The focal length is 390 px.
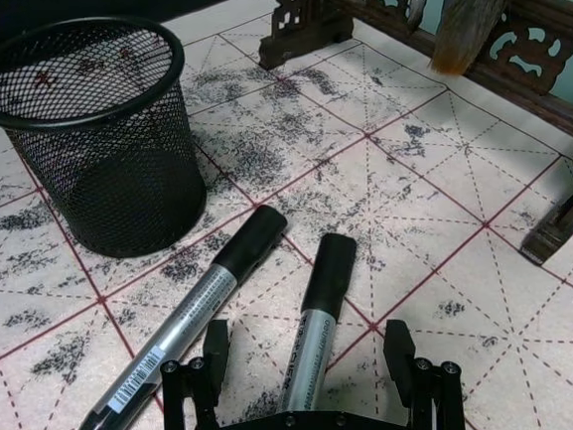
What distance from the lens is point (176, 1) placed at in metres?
0.416

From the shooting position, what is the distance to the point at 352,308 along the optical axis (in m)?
0.204

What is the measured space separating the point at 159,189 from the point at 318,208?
0.097 m

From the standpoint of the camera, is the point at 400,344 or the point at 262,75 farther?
the point at 262,75

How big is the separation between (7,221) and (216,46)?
230 mm

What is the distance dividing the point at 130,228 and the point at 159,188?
28 mm

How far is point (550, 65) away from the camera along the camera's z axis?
0.209 metres

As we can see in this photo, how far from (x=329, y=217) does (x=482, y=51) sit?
0.450 feet

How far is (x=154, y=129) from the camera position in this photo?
0.172 metres

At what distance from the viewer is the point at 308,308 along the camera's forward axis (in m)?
0.188

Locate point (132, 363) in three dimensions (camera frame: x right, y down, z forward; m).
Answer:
(-0.067, 0.065, 0.171)

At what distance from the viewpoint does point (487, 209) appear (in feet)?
0.801

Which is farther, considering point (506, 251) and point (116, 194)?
point (506, 251)

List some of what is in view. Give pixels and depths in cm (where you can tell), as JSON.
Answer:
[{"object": "mat", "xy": [450, 219], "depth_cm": 23.9}, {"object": "black mesh pen holder", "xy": [93, 149]}, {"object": "twin marker", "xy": [187, 322], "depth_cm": 18.3}]

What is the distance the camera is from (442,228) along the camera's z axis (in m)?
0.234

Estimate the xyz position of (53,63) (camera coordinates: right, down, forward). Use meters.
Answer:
(-0.122, -0.079, 0.202)

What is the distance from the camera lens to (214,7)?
410 millimetres

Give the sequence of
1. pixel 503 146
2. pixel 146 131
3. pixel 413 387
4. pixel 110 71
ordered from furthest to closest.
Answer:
pixel 503 146, pixel 110 71, pixel 146 131, pixel 413 387
